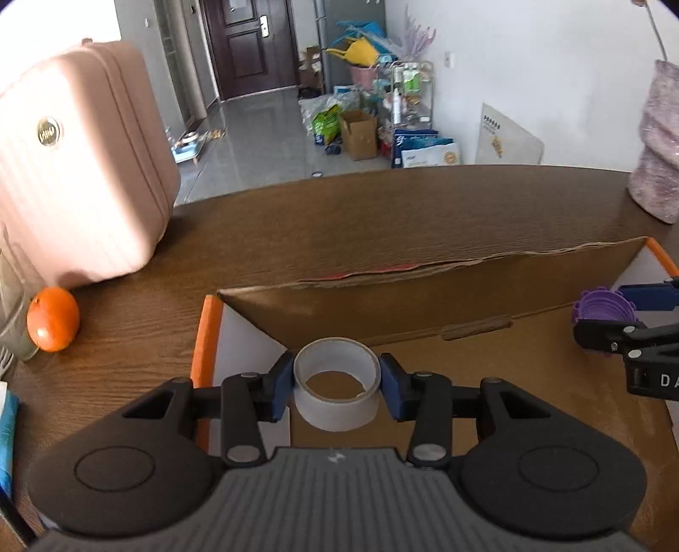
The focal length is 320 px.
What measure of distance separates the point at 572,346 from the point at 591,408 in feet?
0.17

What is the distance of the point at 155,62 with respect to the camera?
193.2 cm

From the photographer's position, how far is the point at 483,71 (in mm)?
997

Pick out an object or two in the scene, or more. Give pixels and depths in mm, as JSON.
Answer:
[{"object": "open cardboard box", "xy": [425, 289], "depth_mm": 174}, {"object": "cap", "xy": [603, 306], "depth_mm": 164}, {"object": "brown wooden table", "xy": [340, 221], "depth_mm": 305}, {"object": "pink suitcase", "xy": [77, 170], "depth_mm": 175}]

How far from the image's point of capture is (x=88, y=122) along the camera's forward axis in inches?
6.20

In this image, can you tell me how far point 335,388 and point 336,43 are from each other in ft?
8.61

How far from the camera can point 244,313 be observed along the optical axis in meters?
0.17

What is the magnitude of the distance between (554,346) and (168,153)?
40.6 centimetres

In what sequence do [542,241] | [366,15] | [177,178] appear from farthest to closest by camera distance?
[366,15], [177,178], [542,241]

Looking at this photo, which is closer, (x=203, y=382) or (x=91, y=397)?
(x=203, y=382)

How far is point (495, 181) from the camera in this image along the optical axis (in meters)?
0.34

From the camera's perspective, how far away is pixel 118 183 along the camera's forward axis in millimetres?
203

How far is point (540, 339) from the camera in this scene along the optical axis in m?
0.19

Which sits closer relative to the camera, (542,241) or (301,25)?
(542,241)

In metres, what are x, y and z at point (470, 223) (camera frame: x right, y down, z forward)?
(0.130, -0.059, 0.289)

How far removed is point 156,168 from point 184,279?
11.7 centimetres

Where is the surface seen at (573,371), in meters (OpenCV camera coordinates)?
(0.168, 0.063, 0.173)

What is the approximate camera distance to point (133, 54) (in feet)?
0.66
